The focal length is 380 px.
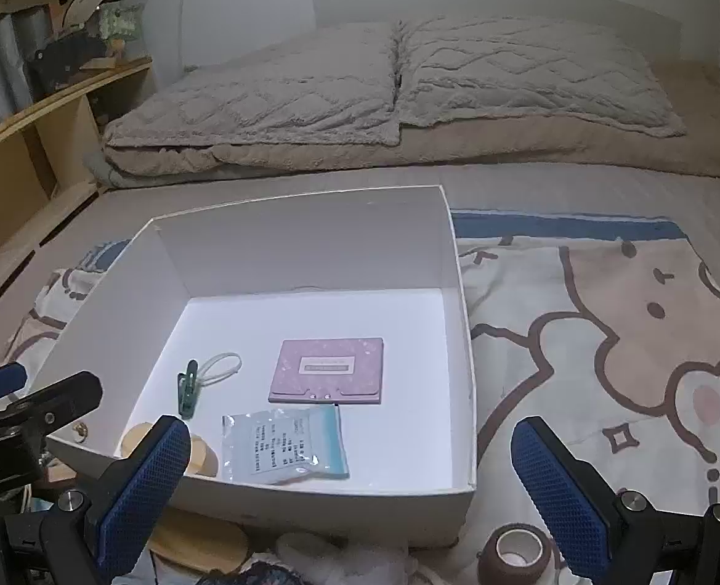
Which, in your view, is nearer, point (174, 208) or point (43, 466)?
point (43, 466)

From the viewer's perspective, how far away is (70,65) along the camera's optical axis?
73.3 centimetres

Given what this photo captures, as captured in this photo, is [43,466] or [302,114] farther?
[302,114]

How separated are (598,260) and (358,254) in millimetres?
268

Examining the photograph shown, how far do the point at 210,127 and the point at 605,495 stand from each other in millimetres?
866

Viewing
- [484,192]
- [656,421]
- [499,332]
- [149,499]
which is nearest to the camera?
[149,499]

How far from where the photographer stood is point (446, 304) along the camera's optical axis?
351 millimetres

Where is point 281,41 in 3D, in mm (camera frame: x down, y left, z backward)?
(-733, 222, -919)

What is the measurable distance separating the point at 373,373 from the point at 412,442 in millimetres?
69

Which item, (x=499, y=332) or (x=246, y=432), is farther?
(x=499, y=332)

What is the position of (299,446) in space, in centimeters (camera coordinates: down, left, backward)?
(11.2, 4.4, -26.0)

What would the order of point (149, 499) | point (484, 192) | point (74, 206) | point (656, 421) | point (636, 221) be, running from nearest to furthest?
point (149, 499) < point (656, 421) < point (636, 221) < point (484, 192) < point (74, 206)

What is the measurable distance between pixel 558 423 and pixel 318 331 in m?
0.23

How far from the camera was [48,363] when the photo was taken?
0.22 metres

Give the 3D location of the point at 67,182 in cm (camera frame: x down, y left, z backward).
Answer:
(-34.8, 88.1, -86.8)

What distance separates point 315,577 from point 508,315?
0.914 ft

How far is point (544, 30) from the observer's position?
0.67m

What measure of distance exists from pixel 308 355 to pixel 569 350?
238 millimetres

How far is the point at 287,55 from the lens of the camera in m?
0.79

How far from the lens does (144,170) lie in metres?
0.75

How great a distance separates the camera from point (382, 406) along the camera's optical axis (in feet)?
0.96

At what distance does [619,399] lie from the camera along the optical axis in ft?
0.85

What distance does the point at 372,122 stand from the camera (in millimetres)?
693
